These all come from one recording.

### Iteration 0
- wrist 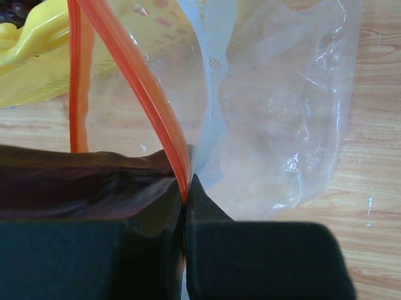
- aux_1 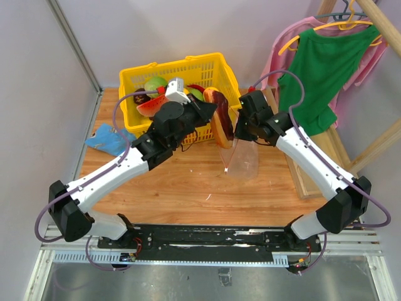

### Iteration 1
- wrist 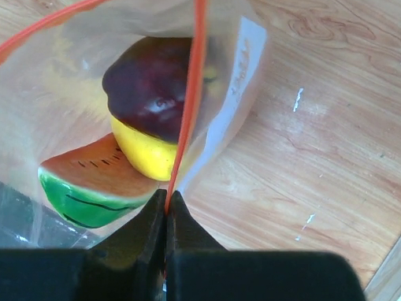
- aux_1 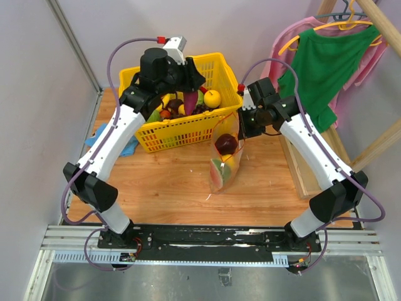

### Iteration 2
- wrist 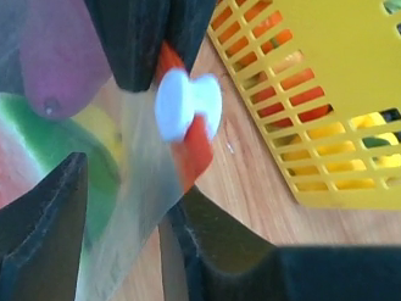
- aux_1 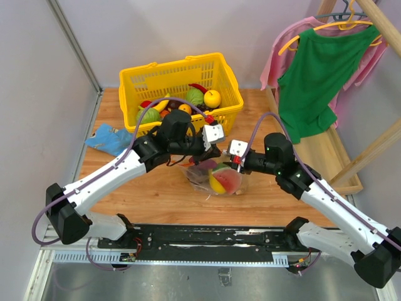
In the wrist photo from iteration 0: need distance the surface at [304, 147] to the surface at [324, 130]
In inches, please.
1.3 inches

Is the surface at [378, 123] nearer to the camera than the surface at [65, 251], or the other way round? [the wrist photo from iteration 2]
The surface at [65, 251]

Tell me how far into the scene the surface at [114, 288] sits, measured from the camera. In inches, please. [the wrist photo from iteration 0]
1.2 inches

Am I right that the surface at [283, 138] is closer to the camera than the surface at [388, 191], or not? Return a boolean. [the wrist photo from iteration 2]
False

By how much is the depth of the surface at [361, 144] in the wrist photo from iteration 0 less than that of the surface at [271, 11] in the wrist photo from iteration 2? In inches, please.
2.2 inches

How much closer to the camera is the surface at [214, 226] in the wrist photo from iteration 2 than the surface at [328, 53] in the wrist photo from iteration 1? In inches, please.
8.9 inches

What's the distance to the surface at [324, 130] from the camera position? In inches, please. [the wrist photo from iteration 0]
12.2 inches

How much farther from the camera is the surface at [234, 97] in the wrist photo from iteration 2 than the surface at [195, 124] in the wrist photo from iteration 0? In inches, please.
4.1 inches

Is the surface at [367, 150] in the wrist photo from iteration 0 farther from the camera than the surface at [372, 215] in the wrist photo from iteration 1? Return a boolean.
False

